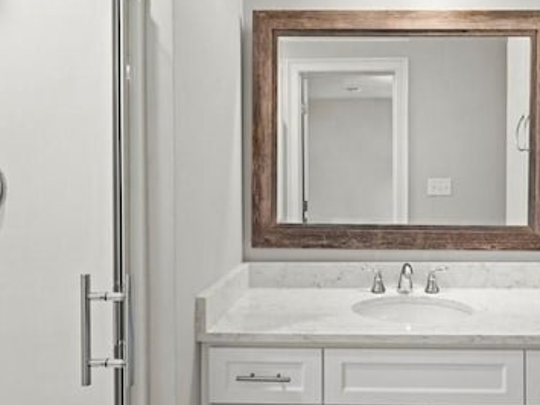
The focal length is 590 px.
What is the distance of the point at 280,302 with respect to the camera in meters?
2.02

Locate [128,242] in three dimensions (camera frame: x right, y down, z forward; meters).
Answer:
(-0.33, 0.10, 1.45)

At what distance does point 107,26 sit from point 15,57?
208 mm

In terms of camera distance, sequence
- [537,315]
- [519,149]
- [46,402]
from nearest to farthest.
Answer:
[46,402] → [537,315] → [519,149]

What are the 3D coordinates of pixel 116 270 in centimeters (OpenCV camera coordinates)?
(-35, 16, 142)

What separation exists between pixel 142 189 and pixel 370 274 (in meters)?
1.04

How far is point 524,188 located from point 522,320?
648mm

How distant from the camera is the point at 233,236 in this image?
2.10m

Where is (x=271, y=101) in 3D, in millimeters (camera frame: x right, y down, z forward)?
(10, -383, 2234)

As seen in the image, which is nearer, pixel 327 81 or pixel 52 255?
pixel 52 255

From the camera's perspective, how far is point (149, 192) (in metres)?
1.48

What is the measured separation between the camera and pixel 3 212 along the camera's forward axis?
1285 mm

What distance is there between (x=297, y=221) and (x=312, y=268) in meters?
0.19

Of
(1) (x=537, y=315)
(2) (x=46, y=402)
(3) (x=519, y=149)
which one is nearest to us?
(2) (x=46, y=402)

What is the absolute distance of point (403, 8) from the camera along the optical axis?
216cm

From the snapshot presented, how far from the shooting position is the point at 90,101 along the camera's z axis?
1.38m

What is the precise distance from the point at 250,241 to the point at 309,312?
500mm

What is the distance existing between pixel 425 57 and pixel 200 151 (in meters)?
1.01

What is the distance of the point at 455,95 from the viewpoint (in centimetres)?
216

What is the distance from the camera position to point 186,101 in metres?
1.55

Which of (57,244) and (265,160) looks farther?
(265,160)

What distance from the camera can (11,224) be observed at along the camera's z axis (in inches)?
51.1
